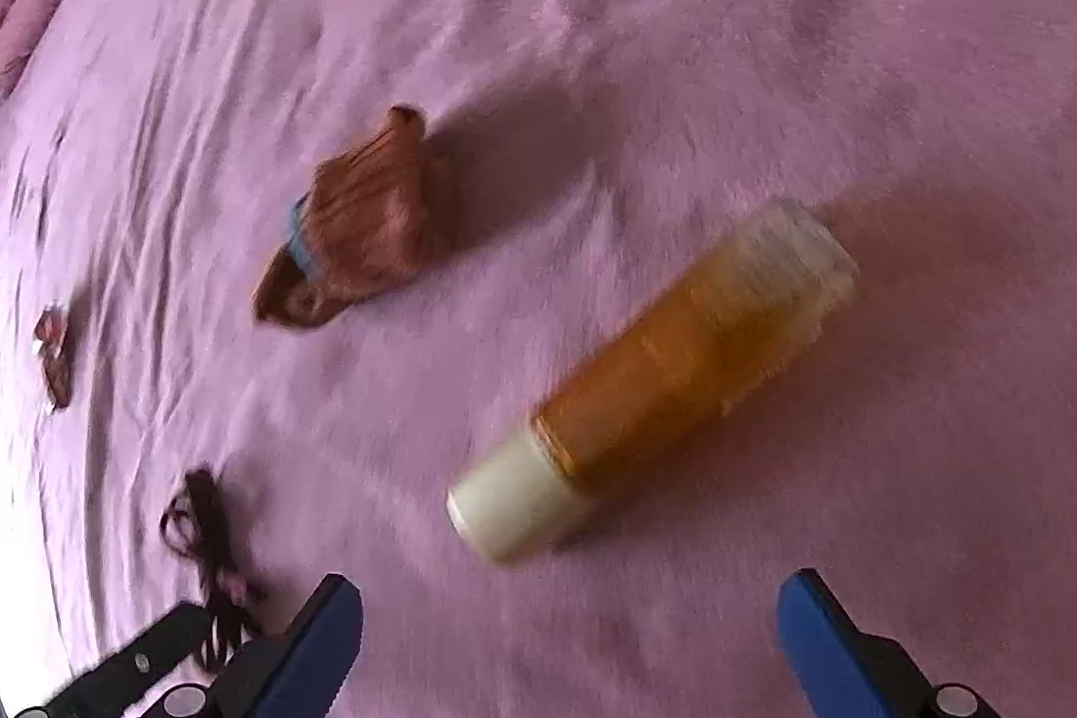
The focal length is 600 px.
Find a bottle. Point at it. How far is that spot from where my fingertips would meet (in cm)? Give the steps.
Where the fingertips would meet: at (574, 582), depth ≈ 12.9 cm
Bottle: at (661, 368), depth ≈ 14.0 cm
Forward = object depth − fingertip depth = 14.0 − 12.9 = 1.1 cm
Right of the fingertips ≈ 2.0 cm
Down from the fingertips ≈ -4.8 cm
Straight-line distance = √(forward² + right² + down²) = √(1.1² + 2.0² + (-4.8)²) = 5.3 cm
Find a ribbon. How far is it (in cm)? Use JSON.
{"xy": [210, 545], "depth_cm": 24.5}
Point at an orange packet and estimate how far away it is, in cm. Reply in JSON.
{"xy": [357, 231], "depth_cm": 16.9}
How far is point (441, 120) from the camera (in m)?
0.194
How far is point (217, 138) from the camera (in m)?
0.262
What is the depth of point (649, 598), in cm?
16.6
